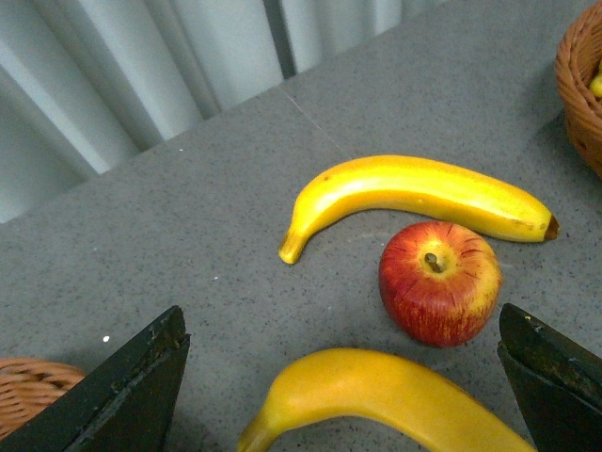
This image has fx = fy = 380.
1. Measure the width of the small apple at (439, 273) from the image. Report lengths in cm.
I'd estimate 6 cm.
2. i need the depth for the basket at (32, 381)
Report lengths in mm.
About 203 mm.
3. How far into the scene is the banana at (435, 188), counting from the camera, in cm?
27 cm.
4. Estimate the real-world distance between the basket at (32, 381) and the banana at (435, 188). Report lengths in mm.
It comes to 276 mm.
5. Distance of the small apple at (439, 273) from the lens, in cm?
The camera is 21 cm from the small apple at (439, 273).
